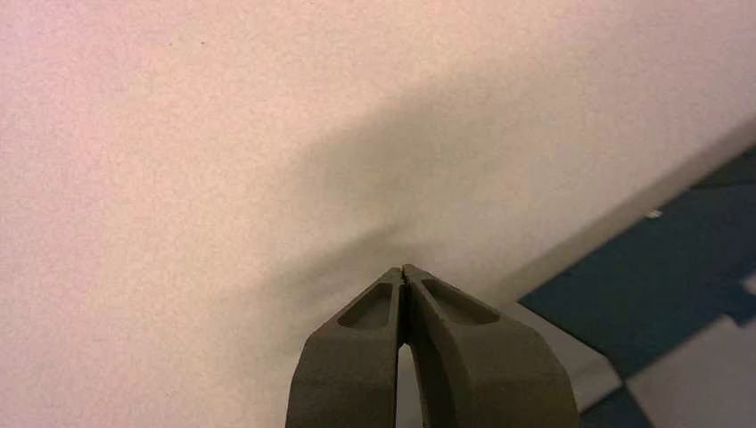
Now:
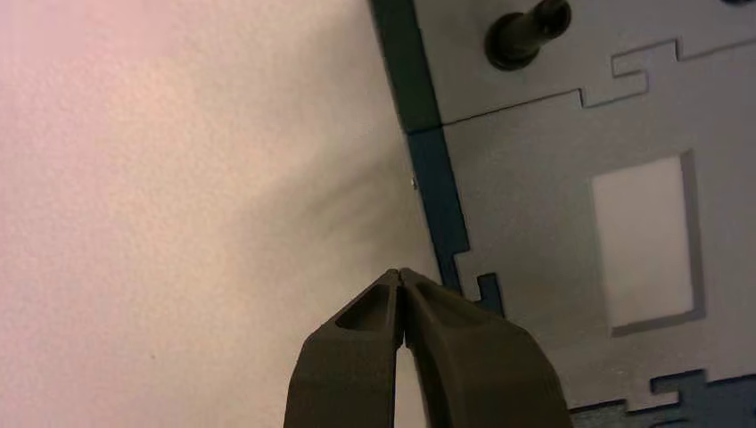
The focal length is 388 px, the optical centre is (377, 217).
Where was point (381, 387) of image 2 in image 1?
on the gripper
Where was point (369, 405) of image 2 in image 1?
on the gripper
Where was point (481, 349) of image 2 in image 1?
on the gripper
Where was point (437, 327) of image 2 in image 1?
on the gripper
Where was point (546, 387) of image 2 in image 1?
on the gripper
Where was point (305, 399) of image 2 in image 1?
on the gripper
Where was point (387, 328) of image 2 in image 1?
on the gripper
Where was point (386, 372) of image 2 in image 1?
on the gripper
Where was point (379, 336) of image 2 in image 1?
on the gripper
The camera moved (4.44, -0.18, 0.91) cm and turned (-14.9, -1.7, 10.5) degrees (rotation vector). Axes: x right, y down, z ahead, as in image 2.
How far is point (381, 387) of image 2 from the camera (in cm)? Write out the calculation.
In image 1: it moves with the camera, so can't triangulate
Depth by eye ~ 7.0 cm
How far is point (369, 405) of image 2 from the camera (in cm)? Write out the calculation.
In image 1: it moves with the camera, so can't triangulate
Depth by eye ~ 6.8 cm
